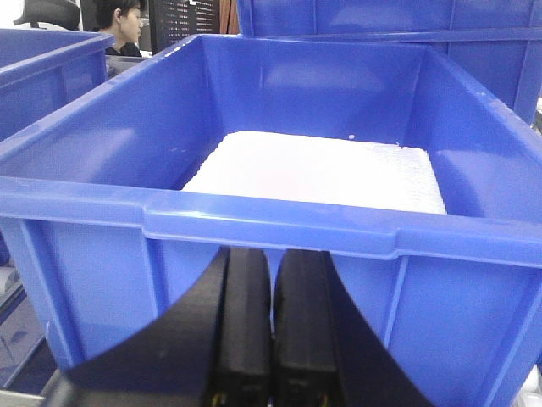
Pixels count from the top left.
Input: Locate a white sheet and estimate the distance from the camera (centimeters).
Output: column 323, row 175, 44.2 cm
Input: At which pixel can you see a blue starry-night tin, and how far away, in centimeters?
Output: I can't see the blue starry-night tin here.
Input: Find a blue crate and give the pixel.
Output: column 288, row 221
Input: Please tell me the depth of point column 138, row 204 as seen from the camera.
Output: around 19.9 cm
